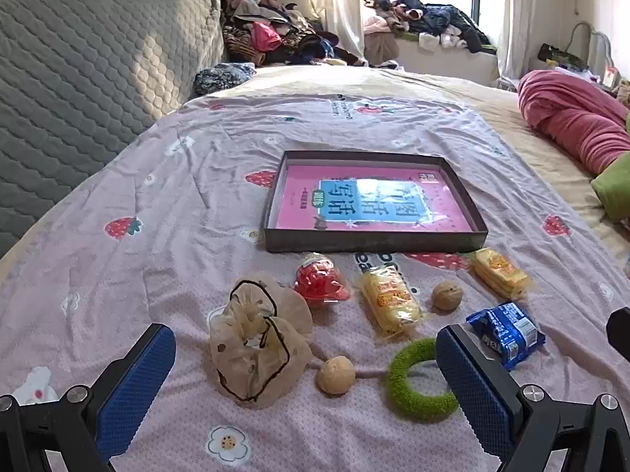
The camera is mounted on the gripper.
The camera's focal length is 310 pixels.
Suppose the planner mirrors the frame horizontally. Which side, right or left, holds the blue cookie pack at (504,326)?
Left.

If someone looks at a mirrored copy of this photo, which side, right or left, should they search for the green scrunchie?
Left.

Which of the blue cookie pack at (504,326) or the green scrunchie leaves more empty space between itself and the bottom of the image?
The blue cookie pack.

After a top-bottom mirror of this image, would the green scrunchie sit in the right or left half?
Right.

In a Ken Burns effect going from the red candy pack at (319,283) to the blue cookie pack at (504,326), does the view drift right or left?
Right.

